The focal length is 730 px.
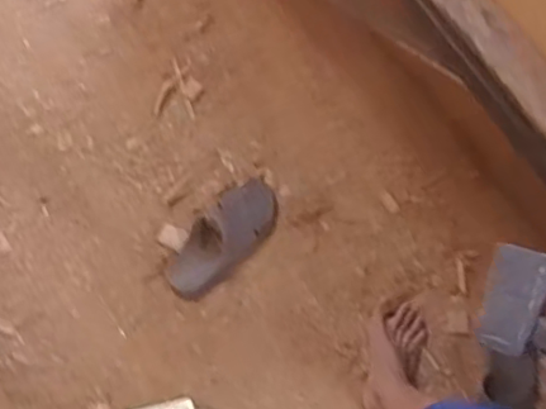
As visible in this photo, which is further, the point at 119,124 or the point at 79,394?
the point at 119,124

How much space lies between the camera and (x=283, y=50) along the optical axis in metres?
1.561

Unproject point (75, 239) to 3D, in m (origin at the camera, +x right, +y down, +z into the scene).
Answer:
(-0.400, 0.072, 1.483)

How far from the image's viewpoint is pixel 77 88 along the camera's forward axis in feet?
5.242

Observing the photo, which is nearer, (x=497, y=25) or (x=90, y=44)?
(x=497, y=25)

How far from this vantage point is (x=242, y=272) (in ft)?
4.754

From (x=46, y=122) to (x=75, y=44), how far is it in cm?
19.2

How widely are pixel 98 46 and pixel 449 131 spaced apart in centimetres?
78.3

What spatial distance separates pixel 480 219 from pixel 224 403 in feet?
2.001

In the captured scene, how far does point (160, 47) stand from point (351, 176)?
50.6cm

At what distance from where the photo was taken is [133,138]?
1544 millimetres

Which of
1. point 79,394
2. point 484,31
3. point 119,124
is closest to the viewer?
point 484,31

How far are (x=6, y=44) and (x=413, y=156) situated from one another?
930 millimetres

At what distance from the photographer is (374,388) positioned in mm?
1340

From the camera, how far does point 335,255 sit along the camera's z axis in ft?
4.781

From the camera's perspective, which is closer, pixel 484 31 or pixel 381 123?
pixel 484 31

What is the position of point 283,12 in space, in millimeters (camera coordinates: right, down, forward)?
(22, -411, 1561)

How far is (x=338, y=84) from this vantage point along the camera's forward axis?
152.3 centimetres

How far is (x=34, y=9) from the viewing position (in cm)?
166.4

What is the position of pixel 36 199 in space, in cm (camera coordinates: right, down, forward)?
(-48.6, -1.0, 150.9)

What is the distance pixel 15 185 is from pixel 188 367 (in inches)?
20.78

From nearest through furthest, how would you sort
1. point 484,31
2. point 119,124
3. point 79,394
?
point 484,31
point 79,394
point 119,124

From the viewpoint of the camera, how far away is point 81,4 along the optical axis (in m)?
1.653
